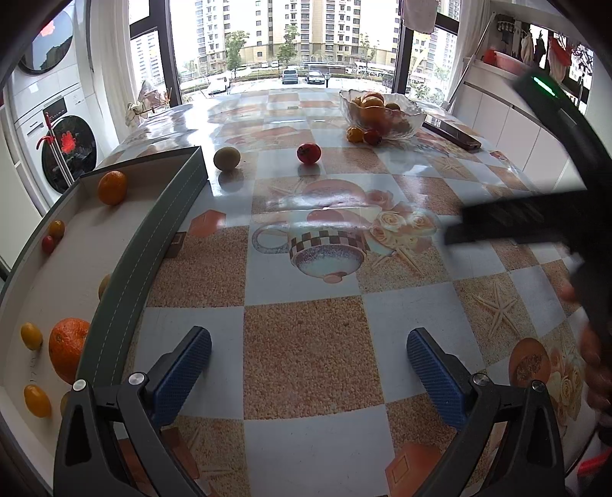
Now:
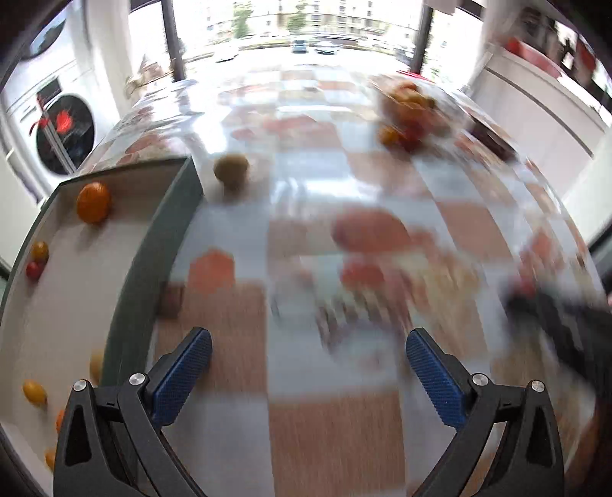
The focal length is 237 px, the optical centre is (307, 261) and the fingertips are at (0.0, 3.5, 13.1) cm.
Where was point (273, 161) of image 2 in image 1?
[259, 156]
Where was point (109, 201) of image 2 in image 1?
[126, 186]
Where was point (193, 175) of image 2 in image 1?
[198, 160]
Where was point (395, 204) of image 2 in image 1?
[357, 178]
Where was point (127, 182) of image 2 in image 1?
[142, 172]
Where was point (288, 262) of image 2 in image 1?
[268, 214]
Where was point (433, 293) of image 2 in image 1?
[390, 231]
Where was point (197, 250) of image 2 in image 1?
[196, 213]
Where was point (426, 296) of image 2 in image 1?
[383, 233]
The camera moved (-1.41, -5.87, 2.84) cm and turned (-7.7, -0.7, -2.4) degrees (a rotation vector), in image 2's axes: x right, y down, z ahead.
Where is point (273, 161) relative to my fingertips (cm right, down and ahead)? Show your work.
In image 1: (259, 156)
Lens distortion: too large to triangulate
Depth ≈ 18.5 cm
Right of the camera ≈ -2.9 cm
Down from the camera ≈ -8.4 cm
Offset = (right, down, depth) − fingertips = (-2.9, -8.4, 18.5) − (0.0, 3.5, 13.1) = (-2.9, -11.9, 5.4) cm
Between the fingers? no
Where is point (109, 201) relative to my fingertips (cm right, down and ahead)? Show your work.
In image 1: (126, 186)
Lens distortion: too large to triangulate
Depth ≈ 15.6 cm
Right of the camera ≈ -18.3 cm
Down from the camera ≈ -5.5 cm
Offset = (right, down, depth) − fingertips = (-18.3, -5.5, 15.6) − (0.0, 3.5, 13.1) = (-18.3, -9.0, 2.5) cm
Between the fingers? no
